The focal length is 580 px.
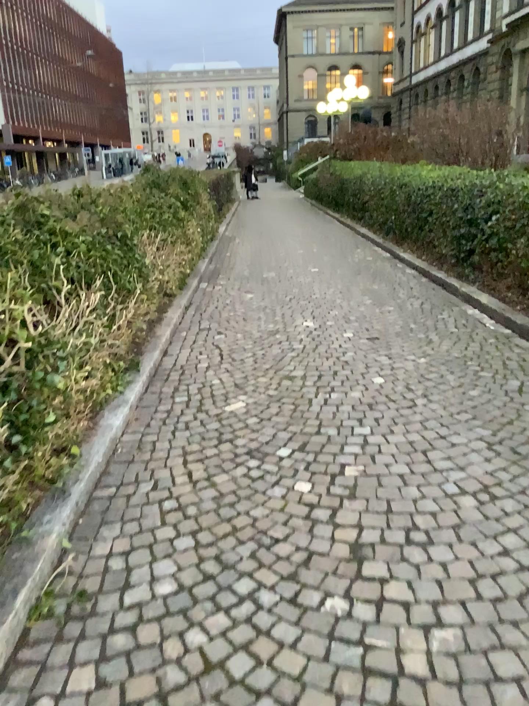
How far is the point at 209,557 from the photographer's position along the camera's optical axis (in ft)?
7.43

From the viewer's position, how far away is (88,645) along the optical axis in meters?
1.88

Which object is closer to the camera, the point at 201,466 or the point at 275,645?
the point at 275,645

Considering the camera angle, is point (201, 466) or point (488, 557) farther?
point (201, 466)

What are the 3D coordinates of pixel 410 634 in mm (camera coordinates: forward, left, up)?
(1843, -466, -914)

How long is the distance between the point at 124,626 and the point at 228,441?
4.53ft

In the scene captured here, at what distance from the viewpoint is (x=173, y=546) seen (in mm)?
2350

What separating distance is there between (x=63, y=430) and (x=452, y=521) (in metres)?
1.85

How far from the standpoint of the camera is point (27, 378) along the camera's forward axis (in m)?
2.66

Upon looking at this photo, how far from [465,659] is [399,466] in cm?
117

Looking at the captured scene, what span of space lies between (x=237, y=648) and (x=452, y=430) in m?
1.84

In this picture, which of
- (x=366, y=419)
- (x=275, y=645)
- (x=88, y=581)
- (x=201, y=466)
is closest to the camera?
(x=275, y=645)

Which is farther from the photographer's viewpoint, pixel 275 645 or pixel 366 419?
pixel 366 419

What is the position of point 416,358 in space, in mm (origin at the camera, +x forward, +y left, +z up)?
(4340, -1138, -99)

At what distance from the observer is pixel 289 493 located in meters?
2.67

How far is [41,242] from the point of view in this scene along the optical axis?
3104 mm

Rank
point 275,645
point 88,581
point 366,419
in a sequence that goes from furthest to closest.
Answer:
point 366,419
point 88,581
point 275,645

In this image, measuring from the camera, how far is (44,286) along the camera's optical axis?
300 centimetres

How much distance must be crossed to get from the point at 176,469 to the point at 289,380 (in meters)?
1.31

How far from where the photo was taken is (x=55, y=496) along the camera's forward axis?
2.63m

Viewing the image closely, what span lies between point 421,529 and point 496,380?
1.85 m

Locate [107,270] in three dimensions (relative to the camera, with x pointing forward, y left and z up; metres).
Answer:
(4.12, 1.10, 0.53)

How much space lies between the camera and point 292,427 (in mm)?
3361
